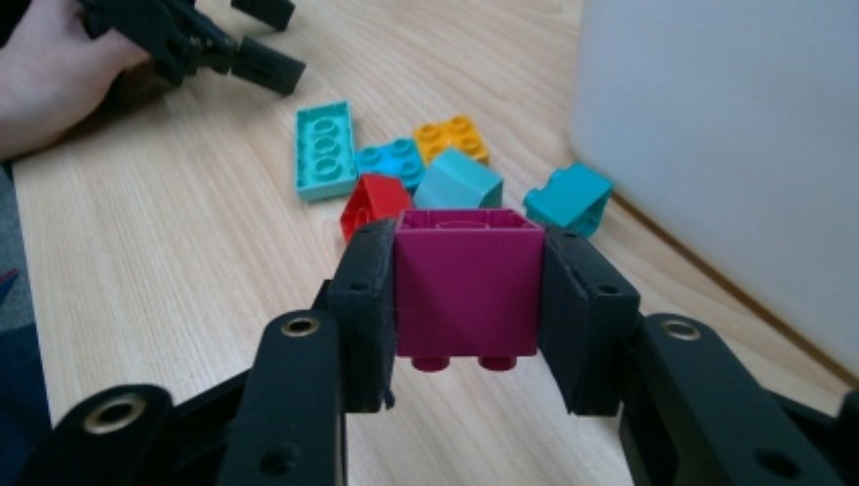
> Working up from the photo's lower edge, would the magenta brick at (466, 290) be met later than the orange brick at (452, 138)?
no
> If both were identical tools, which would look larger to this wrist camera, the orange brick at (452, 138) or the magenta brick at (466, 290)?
the magenta brick
